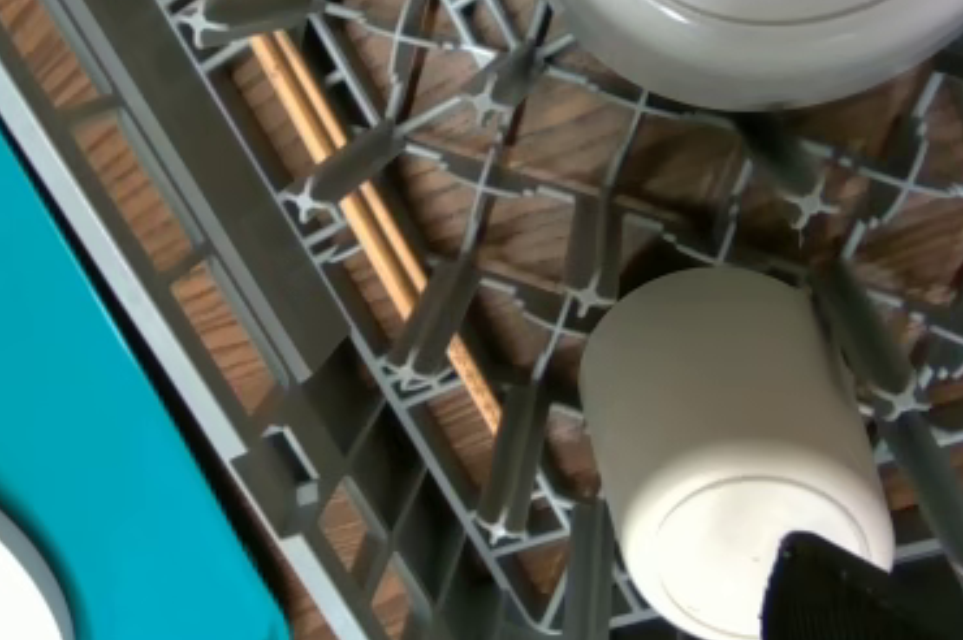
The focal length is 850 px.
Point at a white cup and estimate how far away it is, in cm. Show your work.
Location: (717, 388)
Edge pixels: (604, 492), (859, 421)
Apparent size = sqrt((859 - 604)^2 + (492 - 421)^2) = 265 px
Physical size ≈ 6.0 cm
Depth = focal length * physical size / apparent size = 850 * 6.0 / 265 = 19.2 cm
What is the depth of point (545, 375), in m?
0.299
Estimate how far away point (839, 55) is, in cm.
16.3
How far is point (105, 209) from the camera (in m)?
0.228
